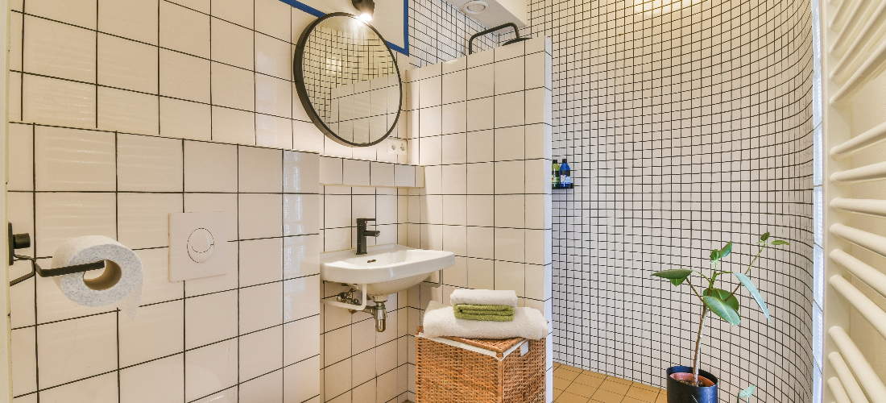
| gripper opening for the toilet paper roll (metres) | 0.11 |
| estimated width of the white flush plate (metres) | 0.16 |
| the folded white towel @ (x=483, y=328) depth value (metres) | 1.37 |
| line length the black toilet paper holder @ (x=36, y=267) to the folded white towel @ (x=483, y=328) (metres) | 1.04 |
